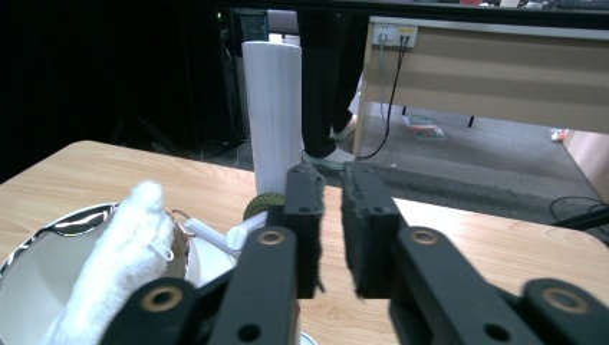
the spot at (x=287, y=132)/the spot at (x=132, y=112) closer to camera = The spot at (x=287, y=132).
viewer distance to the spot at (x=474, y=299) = 0.05m.
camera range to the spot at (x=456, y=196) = 1.43m.
